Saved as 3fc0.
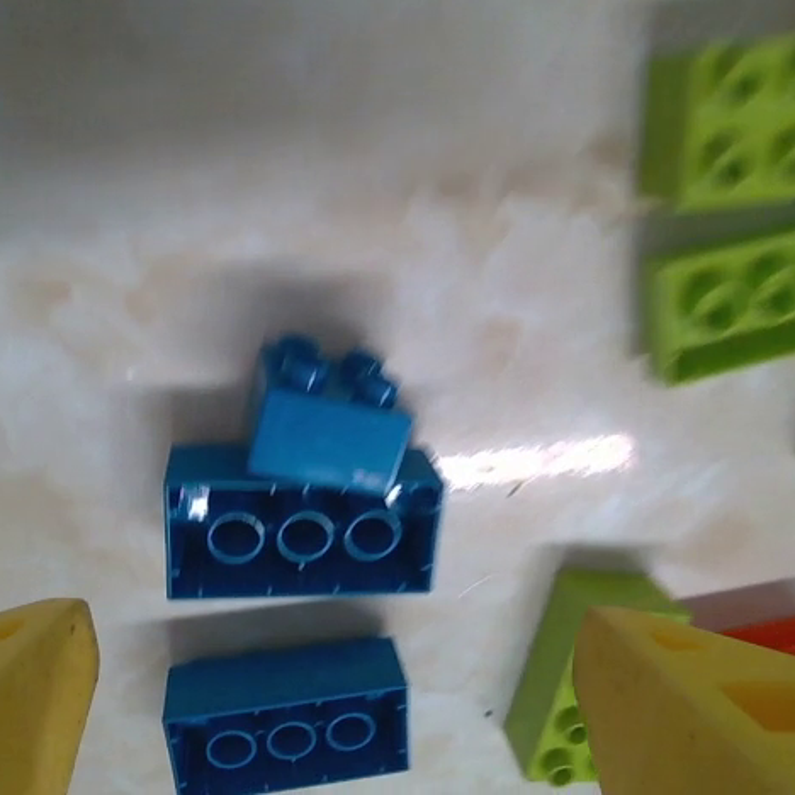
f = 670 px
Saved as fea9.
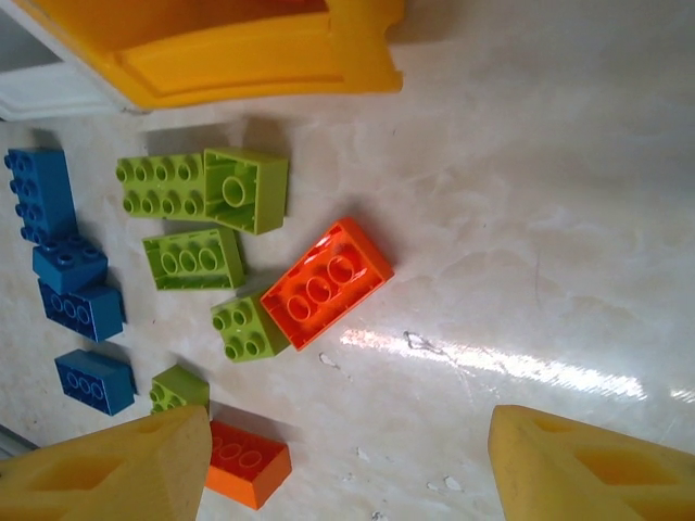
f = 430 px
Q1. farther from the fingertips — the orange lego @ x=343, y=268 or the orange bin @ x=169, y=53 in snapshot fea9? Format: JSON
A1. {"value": "orange bin"}

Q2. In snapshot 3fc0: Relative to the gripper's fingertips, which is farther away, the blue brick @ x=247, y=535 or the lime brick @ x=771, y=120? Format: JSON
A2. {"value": "lime brick"}

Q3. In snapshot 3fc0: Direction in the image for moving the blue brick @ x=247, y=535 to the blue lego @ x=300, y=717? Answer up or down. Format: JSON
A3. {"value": "down"}

